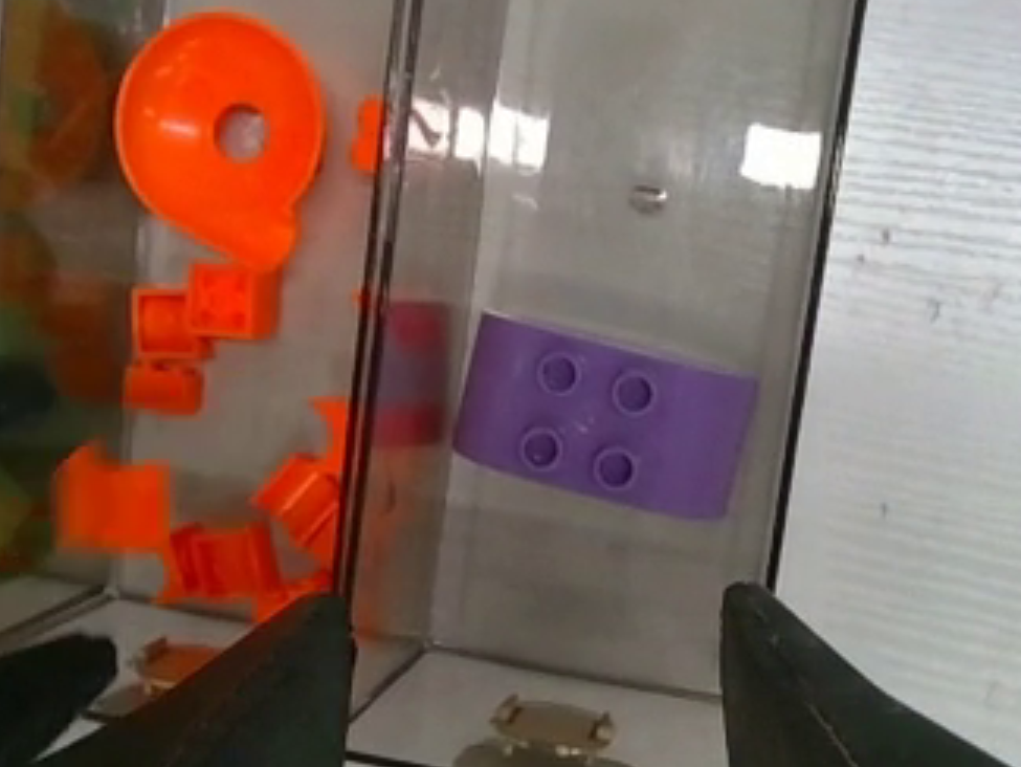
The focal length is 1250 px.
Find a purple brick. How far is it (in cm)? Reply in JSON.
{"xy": [611, 422], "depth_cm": 25.5}
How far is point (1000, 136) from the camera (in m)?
0.257
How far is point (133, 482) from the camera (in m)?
0.293
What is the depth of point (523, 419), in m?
0.260
